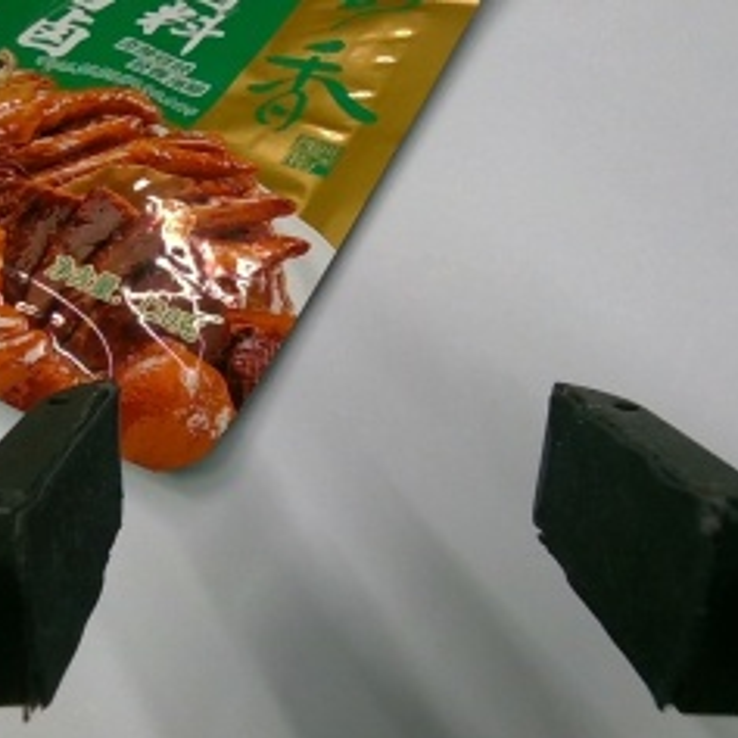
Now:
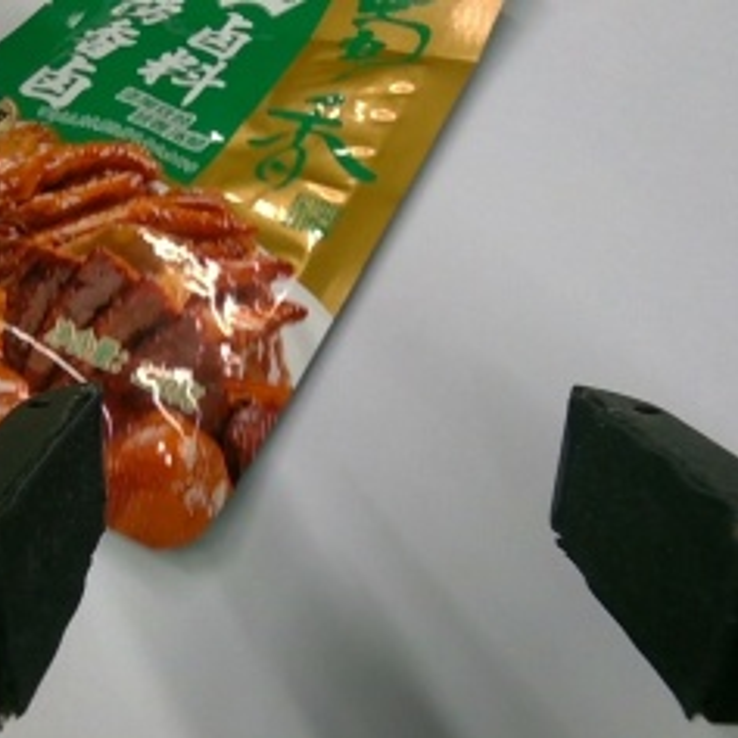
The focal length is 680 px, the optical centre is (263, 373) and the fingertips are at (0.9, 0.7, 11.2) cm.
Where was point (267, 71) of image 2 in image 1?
[267, 21]
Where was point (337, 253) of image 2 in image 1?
[339, 191]
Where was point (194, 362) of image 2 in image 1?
[195, 294]
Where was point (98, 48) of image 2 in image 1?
[95, 1]
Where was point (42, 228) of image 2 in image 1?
[40, 170]
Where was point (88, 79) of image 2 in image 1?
[86, 30]
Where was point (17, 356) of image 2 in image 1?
[16, 291]
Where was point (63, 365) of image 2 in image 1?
[63, 300]
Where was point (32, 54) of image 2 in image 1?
[29, 7]
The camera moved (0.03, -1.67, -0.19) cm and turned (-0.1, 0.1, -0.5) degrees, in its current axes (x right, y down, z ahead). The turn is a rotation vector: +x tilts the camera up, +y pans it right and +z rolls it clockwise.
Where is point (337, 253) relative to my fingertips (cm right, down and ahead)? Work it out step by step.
Match in image 1: (339, 191)
Lens distortion: small
Corrected for the turn = (339, 191) rotated by (0.1, -0.1, 0.5) degrees = (339, 190)
Parallax in y = 190 - 253 = -63 px
Pixels from centre = 190 - 373 = -183 px
Depth = (focal length * move down - pixels from centre * move ahead) / parallax = (680 * (-1.67) - (-183) * (-0.19)) / (-63) = (-1135.6 - 34.77) / (-63) = -1170.37 / (-63) = 18.6 cm
Right of the camera = (x - centre x) * depth / focal length = (337 - 263) * 18.6 / 680 = 2.0 cm
Down from the camera = (y - centre y) * depth / focal length = (253 - 373) * 18.6 / 680 = -3.3 cm
Offset = (right, down, depth) - fingertips = (2.0, -3.3, 18.6) - (0.9, 0.7, 11.2) = (1.1, -4.0, 7.4) cm
Between the fingers? no
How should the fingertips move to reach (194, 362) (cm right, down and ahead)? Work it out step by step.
Match in image 1: (195, 294)
Lens distortion: small
Corrected for the turn = (195, 294) rotated by (0.1, -0.1, 0.5) degrees = (194, 292)
Parallax in y = 292 - 362 = -70 px
Pixels from centre = 292 - 373 = -81 px
Depth = (focal length * move down - pixels from centre * move ahead) / parallax = (680 * (-1.67) - (-81) * (-0.19)) / (-70) = (-1135.6 - 15.39) / (-70) = -1150.99 / (-70) = 16.4 cm
Right of the camera = (x - centre x) * depth / focal length = (194 - 263) * 16.4 / 680 = -1.7 cm
Down from the camera = (y - centre y) * depth / focal length = (362 - 373) * 16.4 / 680 = -0.3 cm
Offset = (right, down, depth) - fingertips = (-1.7, -0.3, 16.4) - (0.9, 0.7, 11.2) = (-2.6, -1.0, 5.2) cm
Between the fingers? no
